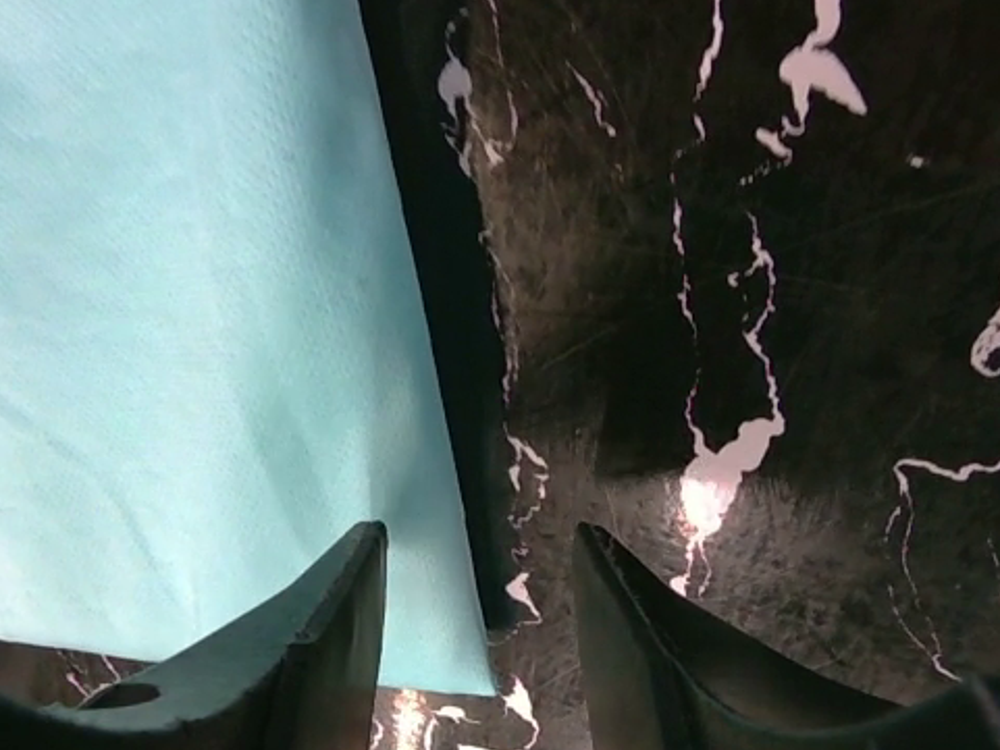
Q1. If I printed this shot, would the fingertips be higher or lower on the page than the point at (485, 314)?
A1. In the shot, the fingertips appear lower than the point at (485, 314).

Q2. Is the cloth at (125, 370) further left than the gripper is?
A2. yes

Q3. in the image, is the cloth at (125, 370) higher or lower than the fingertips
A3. The cloth at (125, 370) is higher in the image.

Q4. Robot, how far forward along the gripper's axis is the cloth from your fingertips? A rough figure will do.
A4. The forward distance from the fingertips along the gripper's pointing direction to the cloth is 3 cm.

